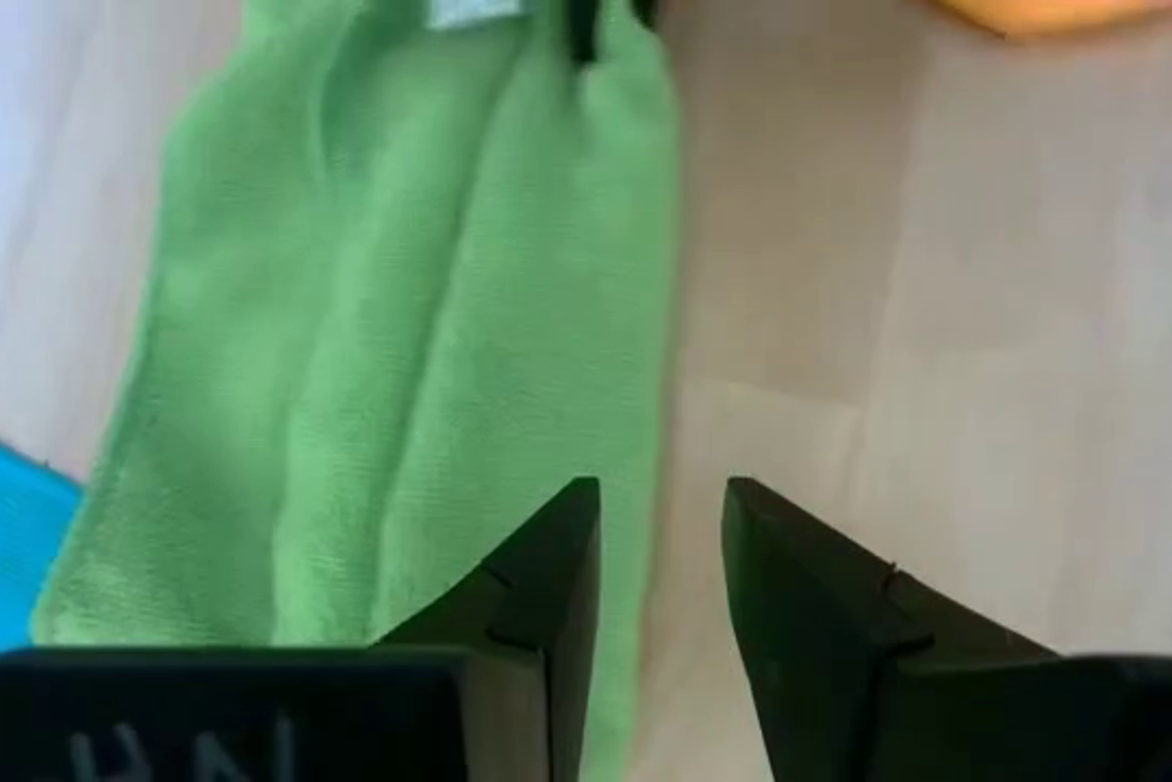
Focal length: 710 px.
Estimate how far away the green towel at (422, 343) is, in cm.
17.5
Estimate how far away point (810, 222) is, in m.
0.168
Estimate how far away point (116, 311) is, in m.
0.193
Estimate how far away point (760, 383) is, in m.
0.165
